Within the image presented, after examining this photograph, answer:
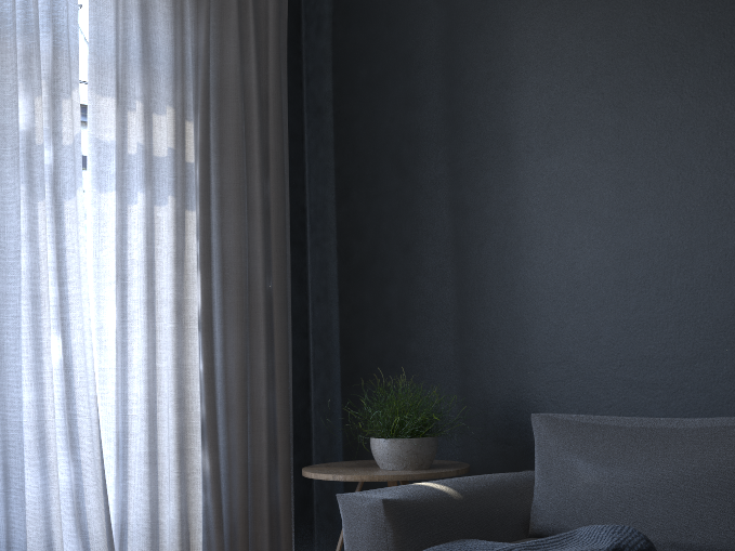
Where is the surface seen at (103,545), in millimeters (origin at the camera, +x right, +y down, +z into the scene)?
(-901, 919, 3244)

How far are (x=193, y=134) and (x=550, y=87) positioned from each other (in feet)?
4.46

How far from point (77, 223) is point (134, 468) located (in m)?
0.89

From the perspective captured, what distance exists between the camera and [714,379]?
9.69 feet

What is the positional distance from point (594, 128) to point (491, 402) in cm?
105

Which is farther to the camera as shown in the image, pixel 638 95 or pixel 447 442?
pixel 447 442

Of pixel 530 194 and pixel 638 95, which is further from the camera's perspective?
pixel 530 194

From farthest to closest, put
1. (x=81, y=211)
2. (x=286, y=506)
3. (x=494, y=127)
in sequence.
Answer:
(x=286, y=506) > (x=494, y=127) > (x=81, y=211)

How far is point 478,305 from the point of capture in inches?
143

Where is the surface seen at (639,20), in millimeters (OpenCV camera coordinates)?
(897, -844, 3204)

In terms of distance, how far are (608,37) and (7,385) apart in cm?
231

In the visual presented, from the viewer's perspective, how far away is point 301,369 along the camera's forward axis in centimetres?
425

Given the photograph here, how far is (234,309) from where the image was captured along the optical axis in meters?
3.78

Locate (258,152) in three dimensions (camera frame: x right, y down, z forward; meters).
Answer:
(-0.45, -0.50, 3.91)

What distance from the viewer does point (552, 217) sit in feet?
11.2

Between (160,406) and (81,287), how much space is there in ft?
1.72

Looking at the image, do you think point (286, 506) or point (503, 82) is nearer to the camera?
point (503, 82)

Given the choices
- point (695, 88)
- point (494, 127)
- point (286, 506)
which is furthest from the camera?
point (286, 506)

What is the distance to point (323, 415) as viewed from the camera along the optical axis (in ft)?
13.8

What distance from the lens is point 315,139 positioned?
435cm

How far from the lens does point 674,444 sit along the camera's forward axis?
2.66 m

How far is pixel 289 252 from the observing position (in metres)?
4.07

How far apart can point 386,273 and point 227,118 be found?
2.97 feet
